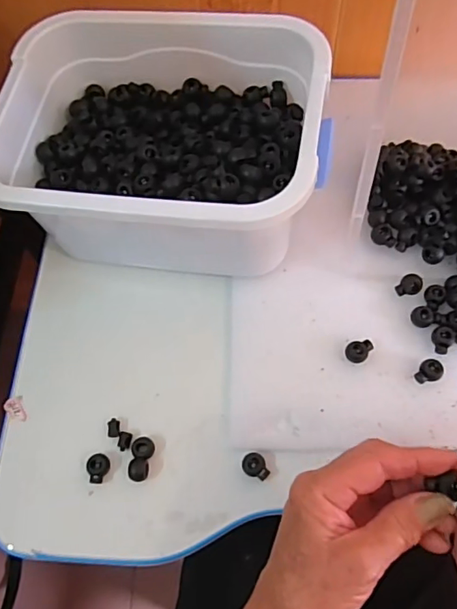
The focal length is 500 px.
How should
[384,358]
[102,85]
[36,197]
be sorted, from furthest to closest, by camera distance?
[102,85] > [384,358] > [36,197]

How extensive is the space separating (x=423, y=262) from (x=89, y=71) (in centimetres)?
34.4

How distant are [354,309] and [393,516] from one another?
0.620ft

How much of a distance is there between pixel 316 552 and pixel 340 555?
0.50 inches

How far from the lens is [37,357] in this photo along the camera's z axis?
43.5 centimetres

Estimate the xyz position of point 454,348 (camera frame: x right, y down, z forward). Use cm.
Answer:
(18.3, 3.6, 40.5)

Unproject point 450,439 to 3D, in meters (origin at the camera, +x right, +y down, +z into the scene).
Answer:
(0.170, 0.104, 0.377)

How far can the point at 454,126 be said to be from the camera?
468mm

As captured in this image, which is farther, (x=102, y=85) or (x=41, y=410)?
(x=102, y=85)

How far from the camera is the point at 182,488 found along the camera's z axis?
382 millimetres

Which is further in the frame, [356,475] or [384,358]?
[384,358]

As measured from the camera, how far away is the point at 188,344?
1.418 ft

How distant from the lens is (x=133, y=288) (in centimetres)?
46.2

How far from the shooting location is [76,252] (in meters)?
0.47

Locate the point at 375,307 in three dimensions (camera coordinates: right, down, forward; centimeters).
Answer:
(12.4, 0.4, 42.4)

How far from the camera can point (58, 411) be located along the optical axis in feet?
1.36

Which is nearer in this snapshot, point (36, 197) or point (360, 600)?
point (360, 600)

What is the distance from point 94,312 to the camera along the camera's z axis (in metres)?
0.46

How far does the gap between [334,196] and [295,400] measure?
18.0 centimetres

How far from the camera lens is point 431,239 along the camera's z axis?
1.419ft

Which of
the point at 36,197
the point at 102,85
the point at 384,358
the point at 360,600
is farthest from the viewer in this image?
the point at 102,85

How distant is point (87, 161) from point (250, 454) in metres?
0.27

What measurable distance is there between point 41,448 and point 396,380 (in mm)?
289
